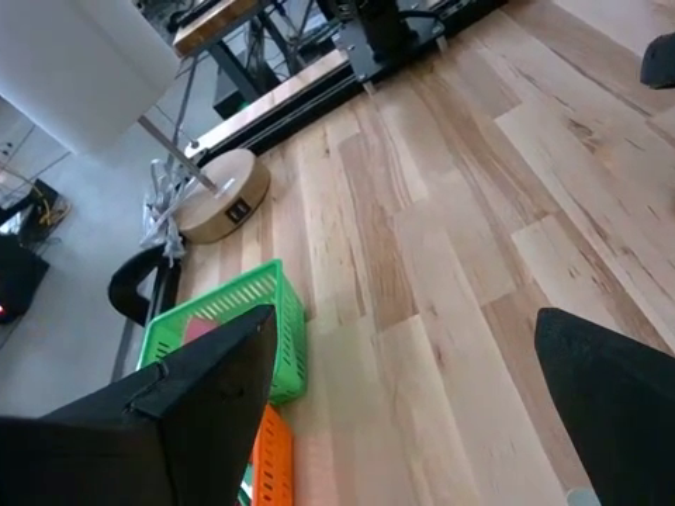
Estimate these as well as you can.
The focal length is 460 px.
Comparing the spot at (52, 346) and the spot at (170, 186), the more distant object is the spot at (52, 346).
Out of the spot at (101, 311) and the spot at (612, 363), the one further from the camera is the spot at (101, 311).
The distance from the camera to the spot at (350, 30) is 68.8cm.
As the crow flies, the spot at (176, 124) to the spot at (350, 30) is 317.0cm.
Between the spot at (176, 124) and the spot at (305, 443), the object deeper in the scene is the spot at (176, 124).
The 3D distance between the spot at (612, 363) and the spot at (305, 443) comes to 30.1cm.
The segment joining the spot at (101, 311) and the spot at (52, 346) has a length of 36.7cm.
